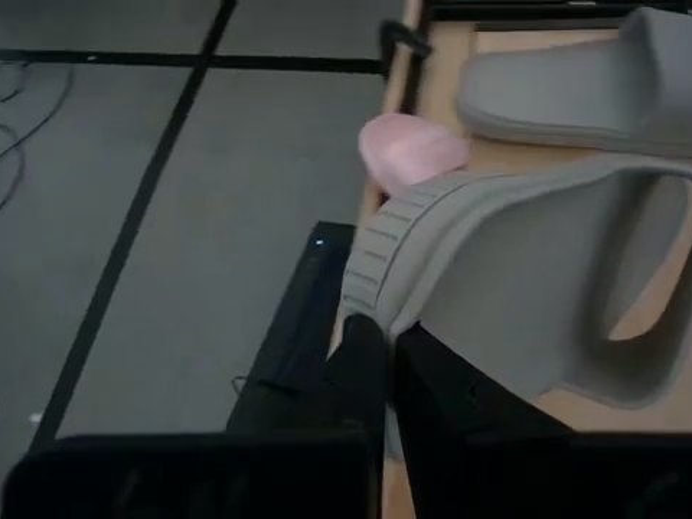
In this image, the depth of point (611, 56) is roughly 36.2 cm.
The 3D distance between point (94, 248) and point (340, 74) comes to 112.9 cm.
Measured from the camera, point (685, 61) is 31.3 cm away.
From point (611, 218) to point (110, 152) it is 204.4 cm.
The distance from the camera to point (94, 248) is 167.4 cm.
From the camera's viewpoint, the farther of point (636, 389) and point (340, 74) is point (340, 74).
